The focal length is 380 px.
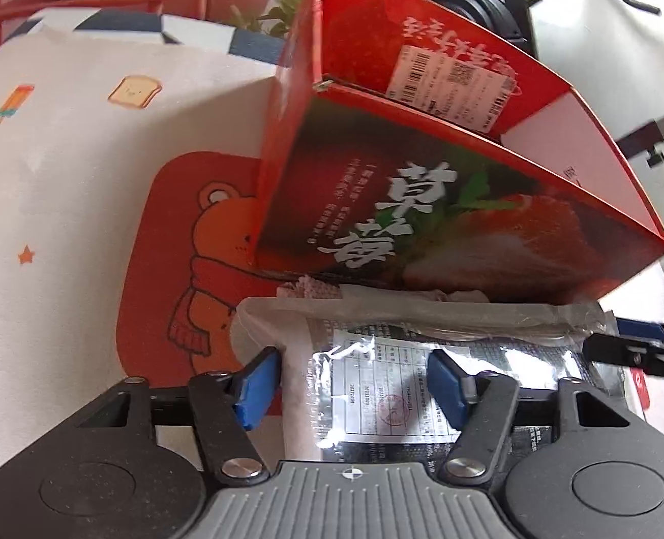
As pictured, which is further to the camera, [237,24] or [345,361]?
[237,24]

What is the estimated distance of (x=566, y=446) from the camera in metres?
0.058

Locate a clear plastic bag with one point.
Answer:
(412, 360)

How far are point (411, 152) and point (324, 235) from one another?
0.068 m

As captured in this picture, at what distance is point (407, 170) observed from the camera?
0.520 feet

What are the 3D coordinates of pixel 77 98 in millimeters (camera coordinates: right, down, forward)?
(-217, -142, 243)

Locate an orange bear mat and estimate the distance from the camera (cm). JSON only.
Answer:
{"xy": [183, 253], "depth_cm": 21.8}

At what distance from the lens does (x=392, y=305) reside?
7.41 inches

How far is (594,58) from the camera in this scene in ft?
2.841

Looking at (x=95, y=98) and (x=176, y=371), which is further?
(x=95, y=98)

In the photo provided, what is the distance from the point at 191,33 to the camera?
1.140 ft

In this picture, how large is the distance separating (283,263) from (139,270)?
0.087 metres

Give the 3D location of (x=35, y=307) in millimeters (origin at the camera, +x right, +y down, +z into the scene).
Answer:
(-167, 21, 165)

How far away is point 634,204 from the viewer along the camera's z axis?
0.257 meters

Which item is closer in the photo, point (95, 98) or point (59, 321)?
point (59, 321)

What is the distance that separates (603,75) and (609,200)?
100.6 centimetres

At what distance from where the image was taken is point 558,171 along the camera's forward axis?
32.9cm

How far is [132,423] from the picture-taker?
0.073 meters

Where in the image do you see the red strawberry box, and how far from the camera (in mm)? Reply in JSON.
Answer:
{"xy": [442, 208], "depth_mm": 180}

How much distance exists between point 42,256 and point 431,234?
22.8 centimetres
